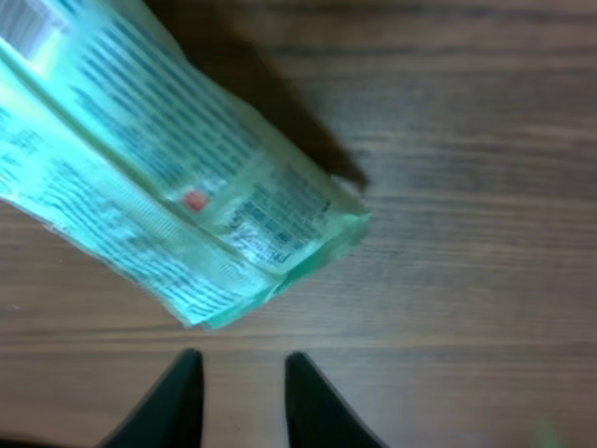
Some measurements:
lateral delta fingertips to the teal packet at (45, 95)
Options: 4 centimeters to the right | 4 centimeters to the left
4 centimeters to the left
How far do you have to raise or lower the gripper, in its own frame, to point straight at the teal packet at (45, 95)?
Options: 6 centimeters down | 6 centimeters up
6 centimeters up
